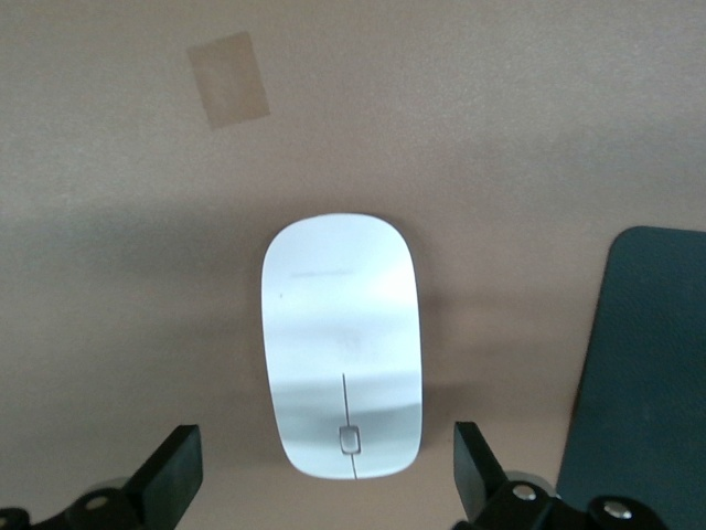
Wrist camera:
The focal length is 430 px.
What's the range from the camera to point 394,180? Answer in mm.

About 164 mm.

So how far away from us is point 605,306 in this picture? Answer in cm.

About 17.4 cm.

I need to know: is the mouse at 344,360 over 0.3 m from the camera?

Nope.

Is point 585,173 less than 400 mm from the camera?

Yep.

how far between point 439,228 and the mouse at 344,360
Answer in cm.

About 6.3 cm.

